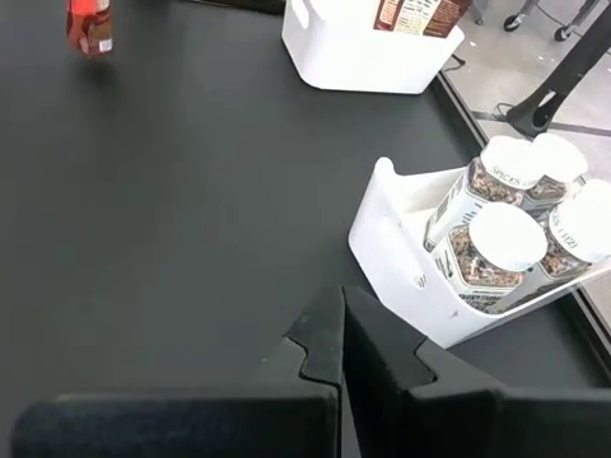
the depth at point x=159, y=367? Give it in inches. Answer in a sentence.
From the lens, point x=159, y=367 is about 10 in away.
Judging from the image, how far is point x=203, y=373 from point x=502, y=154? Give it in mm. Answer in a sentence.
As the crow flies, point x=203, y=373 to point x=502, y=154 is 260 mm.
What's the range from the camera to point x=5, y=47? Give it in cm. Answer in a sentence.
Seen from the camera, point x=5, y=47 lies at a depth of 38 cm.
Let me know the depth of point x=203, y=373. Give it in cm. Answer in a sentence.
Seen from the camera, point x=203, y=373 lies at a depth of 26 cm.
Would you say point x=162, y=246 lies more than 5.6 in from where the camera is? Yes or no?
yes
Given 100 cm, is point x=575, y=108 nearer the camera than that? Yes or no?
no
